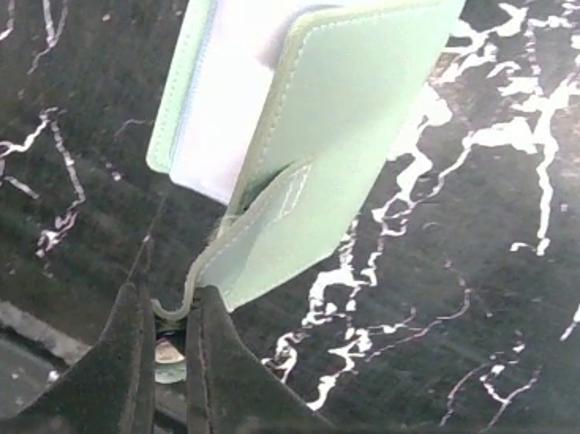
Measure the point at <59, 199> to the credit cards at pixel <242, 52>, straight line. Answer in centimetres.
Around 11.3 cm, point to point.
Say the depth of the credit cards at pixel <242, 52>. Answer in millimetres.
Maybe 230 mm.
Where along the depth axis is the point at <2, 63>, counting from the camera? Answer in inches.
Depth: 10.2 in.
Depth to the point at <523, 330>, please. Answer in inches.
The depth is 10.9 in.
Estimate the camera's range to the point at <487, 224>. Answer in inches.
Depth: 10.1 in.
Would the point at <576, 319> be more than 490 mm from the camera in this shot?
no
